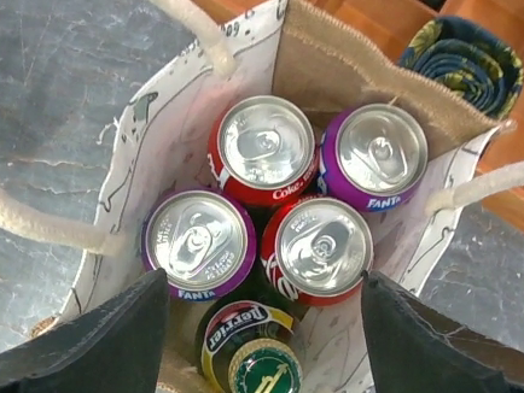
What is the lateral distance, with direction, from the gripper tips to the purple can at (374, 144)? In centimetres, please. right: 6.2 centimetres
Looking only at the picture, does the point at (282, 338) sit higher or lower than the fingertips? lower
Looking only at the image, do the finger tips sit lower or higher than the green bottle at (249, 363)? higher
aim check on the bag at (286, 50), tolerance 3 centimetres yes
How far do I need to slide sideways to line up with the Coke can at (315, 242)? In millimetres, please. right: 27 millimetres
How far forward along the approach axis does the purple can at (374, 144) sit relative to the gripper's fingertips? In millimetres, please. approximately 127 millimetres
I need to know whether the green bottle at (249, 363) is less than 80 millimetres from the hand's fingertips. yes
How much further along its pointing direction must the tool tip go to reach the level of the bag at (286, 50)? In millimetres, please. approximately 166 millimetres
